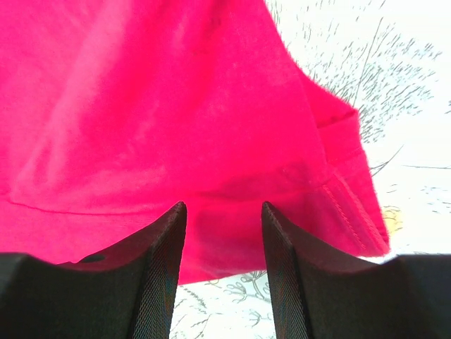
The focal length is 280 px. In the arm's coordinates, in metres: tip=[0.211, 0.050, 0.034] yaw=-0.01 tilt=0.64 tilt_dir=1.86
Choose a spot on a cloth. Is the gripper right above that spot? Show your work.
Cloth: at (141, 106)
Spot straight below the gripper: (231, 195)
Gap right in the picture ≈ -0.052 m
Gap up in the picture ≈ 0.052 m
Picture right, in the arm's axes = (cos(yaw), sin(yaw)) = (cos(-0.01), sin(-0.01)) = (1.000, -0.010)
Picture up, in the arm's axes = (-sin(yaw), cos(yaw)) = (0.010, 1.000)
Move = gap right * picture right + gap up * picture up = -0.052 * (1.000, -0.010) + 0.052 * (0.010, 1.000) = (-0.051, 0.053) m
Goal = tip + move = (0.211, 0.050) + (-0.051, 0.053) = (0.160, 0.103) m
Length of the move = sqrt((-0.051)^2 + 0.053^2) = 0.074 m
Lined up (within 0.02 m)? 0.074 >= 0.02, so no
